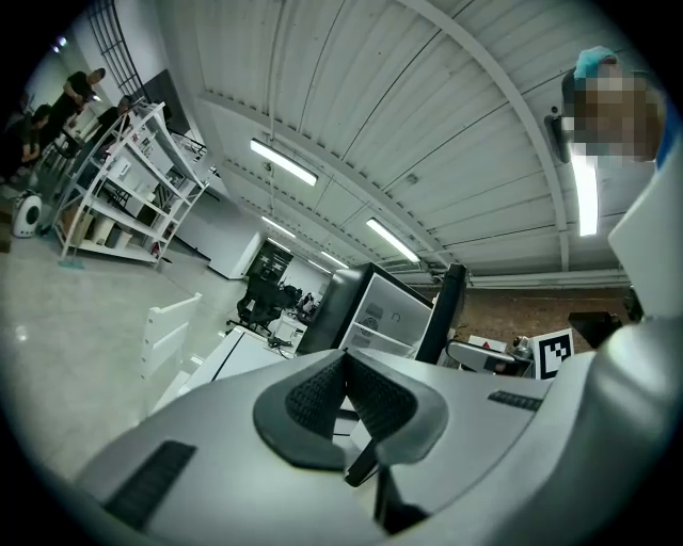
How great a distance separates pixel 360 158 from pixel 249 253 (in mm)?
4026

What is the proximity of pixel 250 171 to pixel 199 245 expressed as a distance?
2.73 m

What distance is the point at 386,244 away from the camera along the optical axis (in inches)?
142.83

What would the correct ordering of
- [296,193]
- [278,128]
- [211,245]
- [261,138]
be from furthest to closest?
[211,245]
[296,193]
[261,138]
[278,128]

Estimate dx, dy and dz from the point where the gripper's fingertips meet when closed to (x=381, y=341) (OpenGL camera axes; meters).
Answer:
(0.167, -0.276, -0.589)

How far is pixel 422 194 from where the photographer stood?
6.366 feet

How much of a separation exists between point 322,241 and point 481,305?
4.22m

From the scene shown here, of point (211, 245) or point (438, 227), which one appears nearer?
point (438, 227)

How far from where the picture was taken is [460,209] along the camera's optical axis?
5.908ft

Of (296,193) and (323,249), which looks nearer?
(296,193)

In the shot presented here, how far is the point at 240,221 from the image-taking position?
4.23m

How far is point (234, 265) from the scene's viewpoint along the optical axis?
4212 millimetres

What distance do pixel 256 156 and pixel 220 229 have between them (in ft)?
8.76

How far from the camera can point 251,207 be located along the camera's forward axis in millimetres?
4240

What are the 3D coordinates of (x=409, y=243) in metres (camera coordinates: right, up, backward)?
(1.339, 0.551, -3.135)

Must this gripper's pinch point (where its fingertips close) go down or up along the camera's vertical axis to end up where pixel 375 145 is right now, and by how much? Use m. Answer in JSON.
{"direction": "up", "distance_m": 1.524}

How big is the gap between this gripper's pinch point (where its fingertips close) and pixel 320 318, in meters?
0.52

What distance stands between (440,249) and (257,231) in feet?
15.36

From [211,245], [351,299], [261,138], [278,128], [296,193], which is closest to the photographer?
[351,299]

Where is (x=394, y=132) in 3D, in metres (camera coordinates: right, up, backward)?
(0.533, 1.455, -1.350)

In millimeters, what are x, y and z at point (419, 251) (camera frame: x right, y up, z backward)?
(1590, 407, -3168)

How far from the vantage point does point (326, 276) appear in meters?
4.87

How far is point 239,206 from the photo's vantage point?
163.81 inches

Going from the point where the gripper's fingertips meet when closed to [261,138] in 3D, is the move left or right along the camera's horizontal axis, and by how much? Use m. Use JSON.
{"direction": "left", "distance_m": 1.335}

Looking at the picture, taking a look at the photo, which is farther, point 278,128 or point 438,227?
point 438,227

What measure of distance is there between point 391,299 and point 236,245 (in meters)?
5.00

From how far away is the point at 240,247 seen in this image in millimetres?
4265
